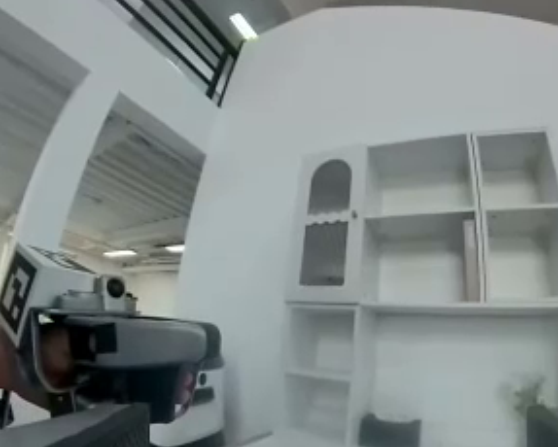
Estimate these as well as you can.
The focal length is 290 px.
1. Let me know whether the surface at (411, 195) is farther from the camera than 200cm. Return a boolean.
false
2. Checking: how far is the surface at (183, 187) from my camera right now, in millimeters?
3006mm
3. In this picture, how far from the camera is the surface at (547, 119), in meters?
0.998m
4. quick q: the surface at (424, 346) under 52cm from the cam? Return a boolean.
false
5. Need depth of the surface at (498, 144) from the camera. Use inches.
36.4in
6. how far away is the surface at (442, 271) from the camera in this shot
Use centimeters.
104.8cm
